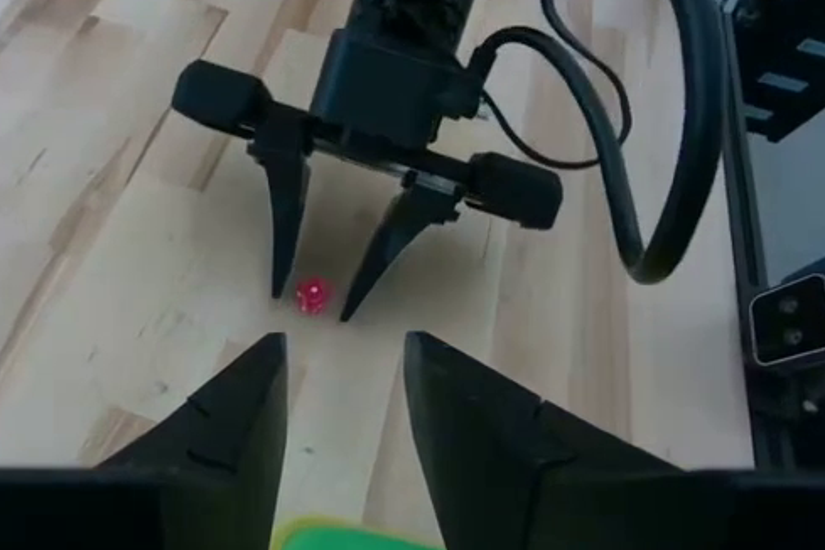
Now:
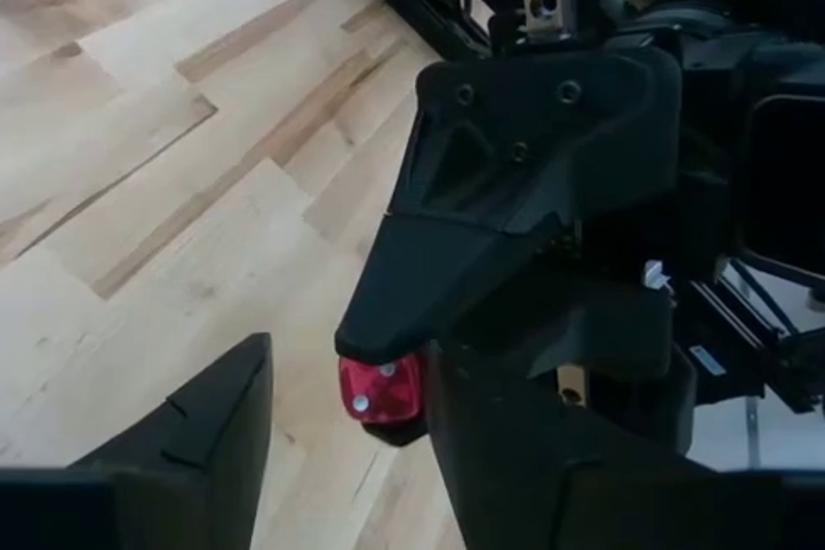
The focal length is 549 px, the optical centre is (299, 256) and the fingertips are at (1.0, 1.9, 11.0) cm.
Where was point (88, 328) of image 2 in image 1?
[197, 220]
